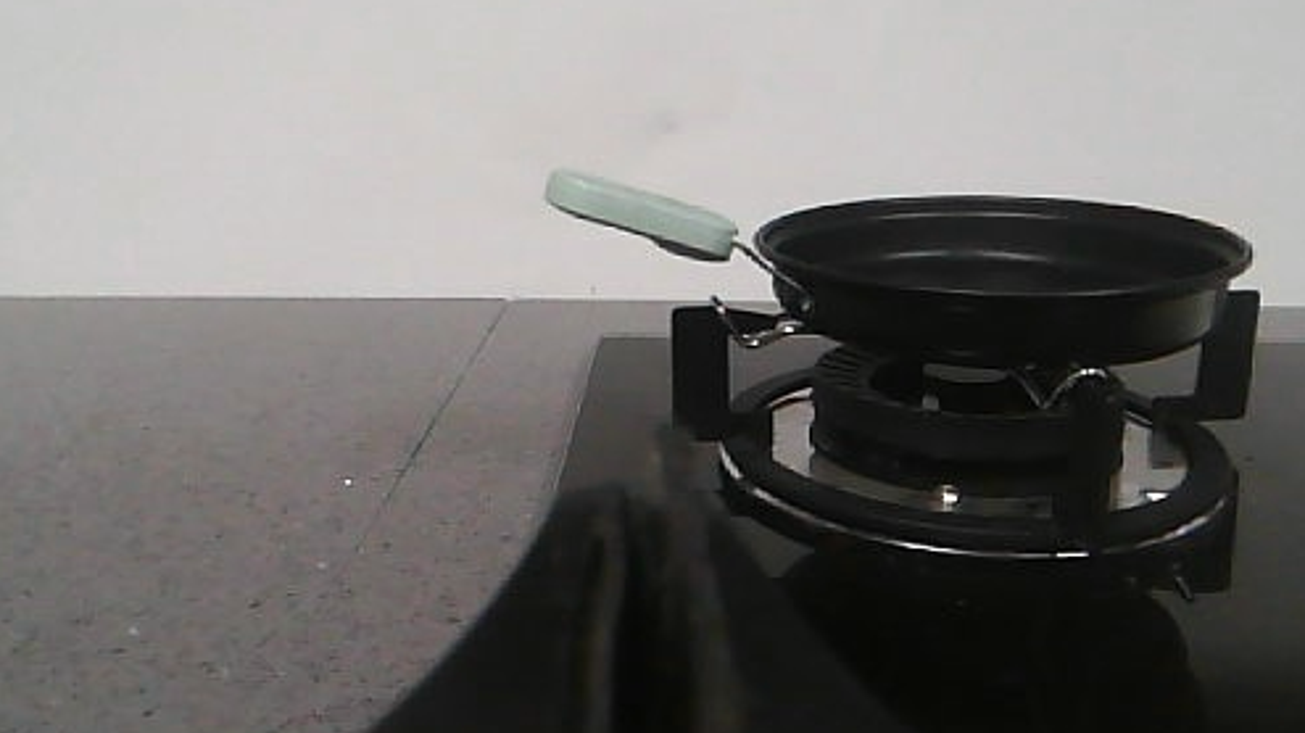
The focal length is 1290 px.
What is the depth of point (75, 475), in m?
0.490
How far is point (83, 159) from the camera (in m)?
0.745
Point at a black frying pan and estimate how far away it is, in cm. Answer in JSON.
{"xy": [1111, 264], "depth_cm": 48.8}
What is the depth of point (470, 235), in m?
0.750
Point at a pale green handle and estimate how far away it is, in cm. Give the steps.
Pixel: (694, 233)
Edges: (547, 183), (734, 245)
Span in the image = sqrt((734 - 547)**2 + (245 - 183)**2) = 197 px
Actual span ~ 6.4 cm
Distance = focal length * actual span / span in the image = 1290 * 6.4 / 197 = 41.9 cm
